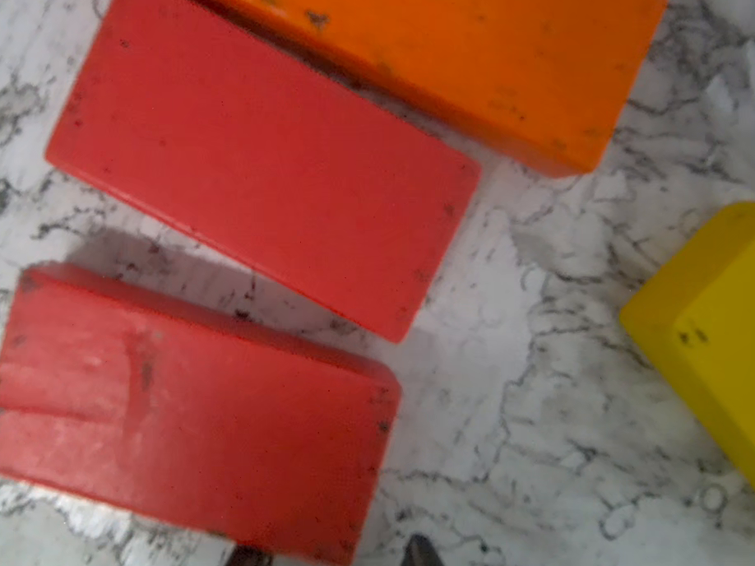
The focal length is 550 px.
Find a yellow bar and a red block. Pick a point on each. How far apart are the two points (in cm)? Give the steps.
Yellow bar: pixel (753, 325), depth ≈ 9.0 cm
Red block: pixel (205, 129), depth ≈ 8.2 cm
Offset in the image plane ≈ 9.2 cm
Depth offset = 9.0 - 8.2 = 0.8 cm
Straight-line distance = √(offset in the image plane² + depth offset²) = √(9.2² + 0.8²) = 9.2 cm
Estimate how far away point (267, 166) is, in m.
0.08
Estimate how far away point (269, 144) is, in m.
0.08
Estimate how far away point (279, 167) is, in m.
0.08
